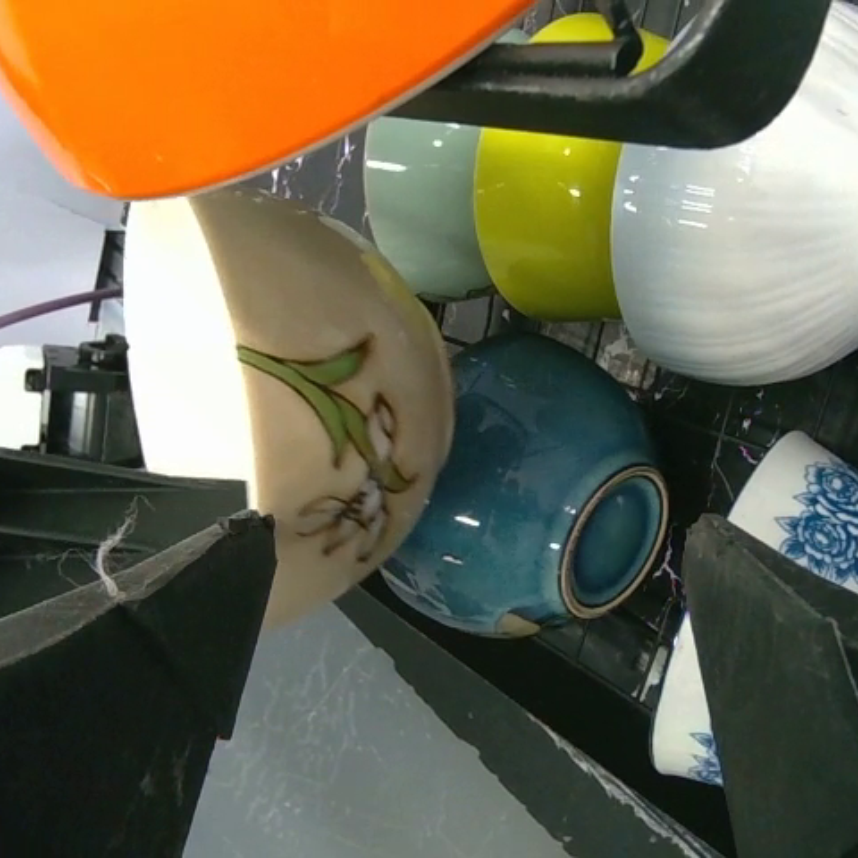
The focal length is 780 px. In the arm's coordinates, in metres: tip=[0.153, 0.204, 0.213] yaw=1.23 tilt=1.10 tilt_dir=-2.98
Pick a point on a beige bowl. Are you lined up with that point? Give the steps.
Beige bowl: pixel (288, 367)
Going straight down, the gripper lands at: (846, 489)
Offset right in the image ≈ -0.030 m
Offset up in the image ≈ 0.032 m
Image right, in the arm's axes = (cos(yaw), sin(yaw)) = (cos(1.23), sin(1.23)) = (0.334, 0.942)
Image up, in the arm's axes = (-sin(yaw), cos(yaw)) = (-0.942, 0.334)
Move = offset right × image right + offset up × image up = -0.030 × (0.334, 0.942) + 0.032 × (-0.942, 0.334) = (-0.040, -0.018) m
New position = tip + move = (0.153, 0.204) + (-0.040, -0.018) = (0.113, 0.186) m
Distance to move = √((-0.040)² + (-0.018)²) = 0.044 m
Lined up (within 0.02 m)? 0.044 ≥ 0.02, so no
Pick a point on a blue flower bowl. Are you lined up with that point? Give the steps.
Blue flower bowl: pixel (531, 546)
Going straight down, the gripper lands at: (846, 489)
Offset right in the image ≈ -0.063 m
Offset up in the image ≈ -0.016 m
Image right, in the arm's axes = (cos(yaw), sin(yaw)) = (cos(1.23), sin(1.23)) = (0.334, 0.942)
Image up, in the arm's axes = (-sin(yaw), cos(yaw)) = (-0.942, 0.334)
Move = offset right × image right + offset up × image up = -0.063 × (0.334, 0.942) + (-0.016) × (-0.942, 0.334) = (-0.006, -0.065) m
New position = tip + move = (0.153, 0.204) + (-0.006, -0.065) = (0.147, 0.139) m
Distance to move = √((-0.006)² + (-0.065)²) = 0.065 m
Lined up (within 0.02 m)? 0.065 ≥ 0.02, so no
